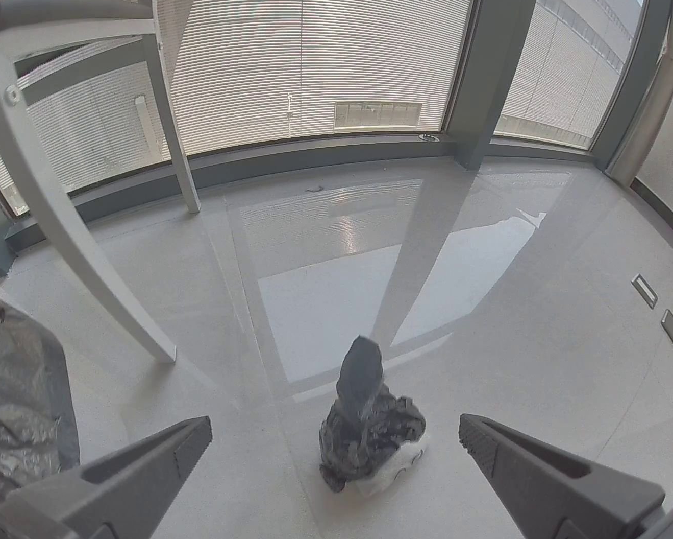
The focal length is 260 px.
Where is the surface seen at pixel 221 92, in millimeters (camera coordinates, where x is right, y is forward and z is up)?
(-283, 557, 444)

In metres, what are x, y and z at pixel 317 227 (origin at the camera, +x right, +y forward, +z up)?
(-0.041, 0.566, 0.092)

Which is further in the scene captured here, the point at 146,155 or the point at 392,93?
the point at 392,93

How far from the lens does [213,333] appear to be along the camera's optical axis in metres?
0.386

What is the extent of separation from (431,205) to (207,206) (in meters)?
0.561

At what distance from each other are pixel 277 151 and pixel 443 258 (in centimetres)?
49.8

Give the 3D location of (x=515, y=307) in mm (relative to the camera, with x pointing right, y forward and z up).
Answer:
(348, 449, -69)

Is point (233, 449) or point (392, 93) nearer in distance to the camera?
point (233, 449)

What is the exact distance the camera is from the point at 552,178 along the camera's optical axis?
2.991ft

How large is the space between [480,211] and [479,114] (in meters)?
0.351

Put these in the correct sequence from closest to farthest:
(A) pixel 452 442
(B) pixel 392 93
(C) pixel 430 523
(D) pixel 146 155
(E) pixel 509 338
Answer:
(C) pixel 430 523
(A) pixel 452 442
(E) pixel 509 338
(D) pixel 146 155
(B) pixel 392 93

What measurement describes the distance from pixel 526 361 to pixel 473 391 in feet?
0.418

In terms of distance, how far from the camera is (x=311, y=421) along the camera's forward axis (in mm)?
311

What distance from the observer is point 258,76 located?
0.565 metres

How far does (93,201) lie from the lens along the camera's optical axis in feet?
1.670

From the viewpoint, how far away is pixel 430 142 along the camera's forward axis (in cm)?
79.4

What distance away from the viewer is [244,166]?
25.41 inches

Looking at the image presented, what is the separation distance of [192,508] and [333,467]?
20.4cm

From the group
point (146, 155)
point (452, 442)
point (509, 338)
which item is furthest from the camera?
point (146, 155)

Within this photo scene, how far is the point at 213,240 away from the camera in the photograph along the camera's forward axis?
1.714 ft

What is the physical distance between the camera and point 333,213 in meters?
0.599

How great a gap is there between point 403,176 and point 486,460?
0.769 metres

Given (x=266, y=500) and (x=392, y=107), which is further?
(x=392, y=107)
